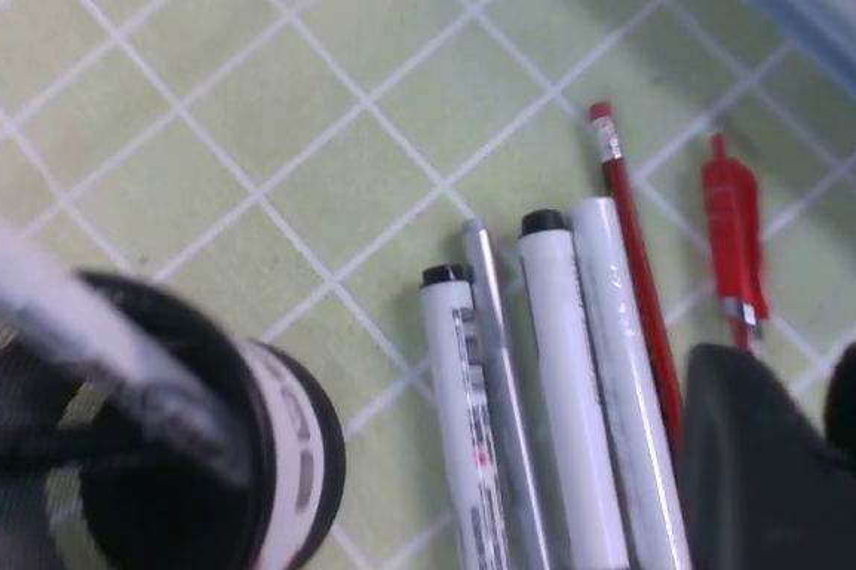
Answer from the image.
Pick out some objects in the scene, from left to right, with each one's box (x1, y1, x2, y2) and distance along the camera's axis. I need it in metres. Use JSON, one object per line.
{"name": "white marker", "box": [420, 264, 510, 570], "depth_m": 0.268}
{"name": "silver pen", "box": [463, 218, 553, 570], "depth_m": 0.264}
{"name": "white marker", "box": [519, 209, 631, 570], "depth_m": 0.253}
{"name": "white marker", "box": [573, 197, 691, 570], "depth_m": 0.256}
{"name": "red pencil", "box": [589, 102, 682, 453], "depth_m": 0.277}

